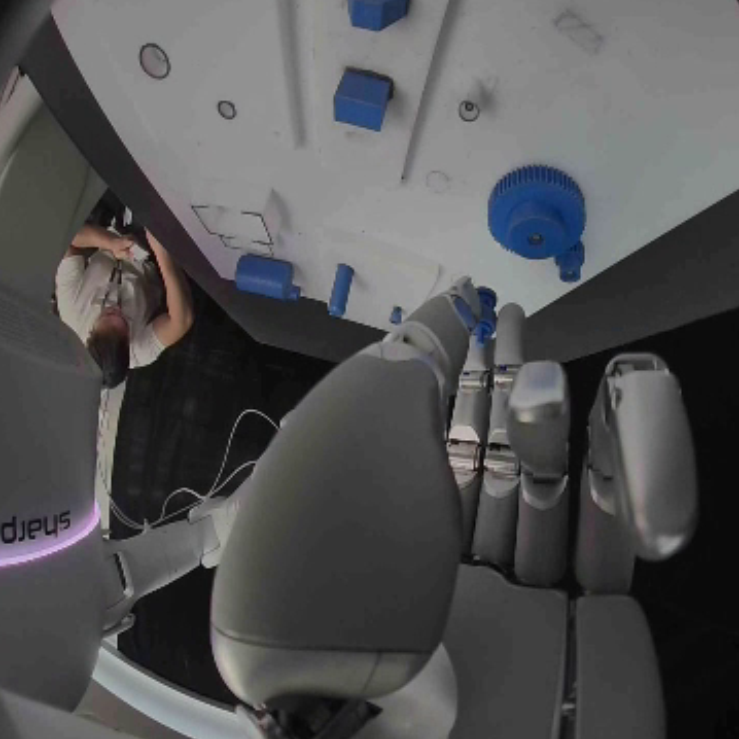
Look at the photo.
Prompt: What's the depth to pixel x=311, y=110?
A. 64 mm
B. 132 mm
C. 561 mm
D. 272 mm
Response: B. 132 mm

Prompt: Quick one: depth of pixel x=262, y=245?
A. 255 mm
B. 491 mm
C. 943 mm
Response: A. 255 mm

Prompt: Let me know the depth of pixel x=233, y=299.
A. 979 mm
B. 472 mm
C. 2031 mm
D. 4213 mm
Response: B. 472 mm

Prompt: How much is the distance from pixel x=536, y=141 to pixel x=233, y=299?
A. 327 mm
B. 485 mm
C. 221 mm
D. 149 mm
Response: B. 485 mm

Prompt: Say the depth of pixel x=470, y=157.
A. 62 mm
B. 133 mm
Response: B. 133 mm

